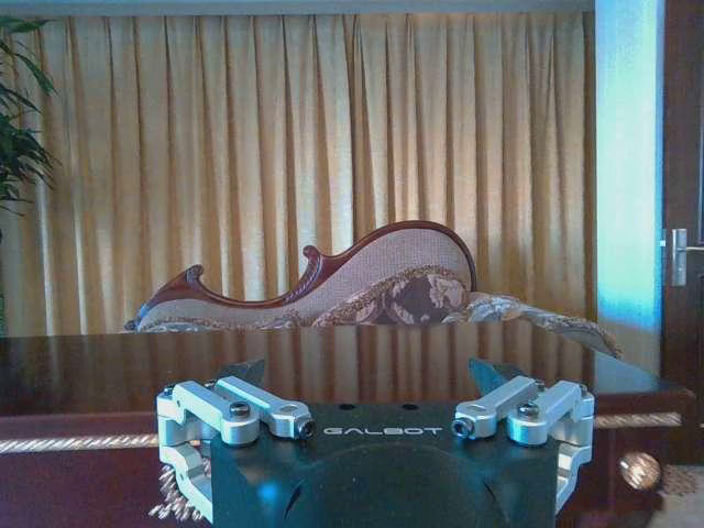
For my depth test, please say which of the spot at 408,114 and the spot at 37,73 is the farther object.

Farther: the spot at 408,114

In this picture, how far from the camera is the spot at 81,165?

That's 2.55 m.

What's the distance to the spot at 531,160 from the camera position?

It's roughly 2.68 m from the lens.

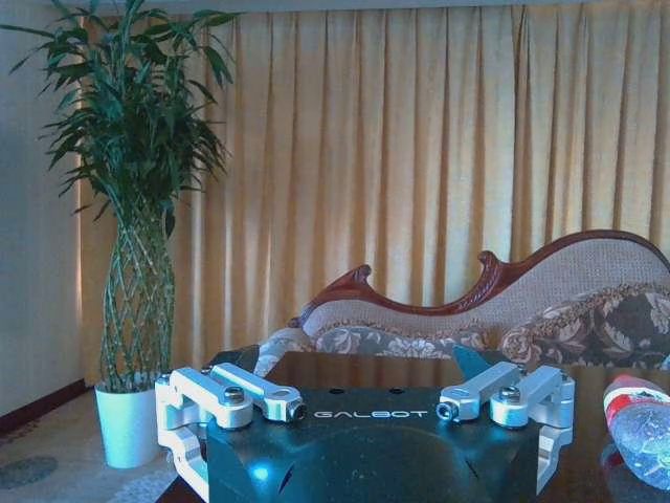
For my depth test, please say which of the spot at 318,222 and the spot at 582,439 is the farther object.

Farther: the spot at 318,222

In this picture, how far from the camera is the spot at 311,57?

That's 2.43 m.

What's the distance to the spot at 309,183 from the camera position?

It's roughly 2.46 m from the lens.

